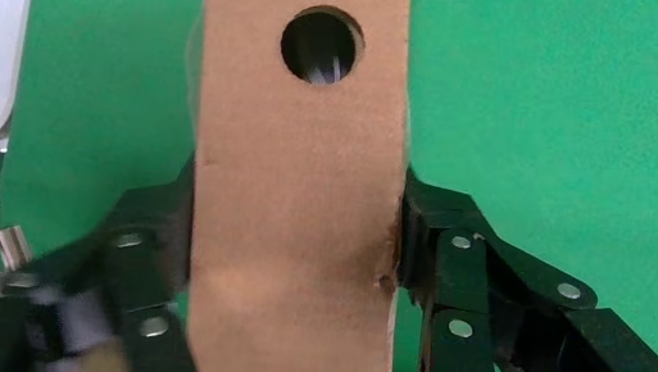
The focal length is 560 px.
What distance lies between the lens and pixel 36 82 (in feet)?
1.17

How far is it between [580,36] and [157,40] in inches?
10.45

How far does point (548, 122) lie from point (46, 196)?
328 mm

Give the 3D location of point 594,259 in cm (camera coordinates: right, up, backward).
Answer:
(16.0, -4.4, -36.3)

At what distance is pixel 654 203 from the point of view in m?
0.36

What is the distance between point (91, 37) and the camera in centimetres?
35.4

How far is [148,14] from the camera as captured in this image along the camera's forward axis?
1.154ft

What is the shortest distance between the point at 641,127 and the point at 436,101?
12.2cm

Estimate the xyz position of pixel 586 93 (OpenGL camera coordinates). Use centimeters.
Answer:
(15.6, 5.7, -35.8)

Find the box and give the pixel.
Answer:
(307, 98)

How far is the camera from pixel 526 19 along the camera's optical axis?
1.169 feet

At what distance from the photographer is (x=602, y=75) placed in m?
0.36

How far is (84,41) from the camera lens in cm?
35.4

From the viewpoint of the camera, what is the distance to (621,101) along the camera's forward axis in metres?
0.36

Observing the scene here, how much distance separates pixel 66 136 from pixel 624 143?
35.4 cm
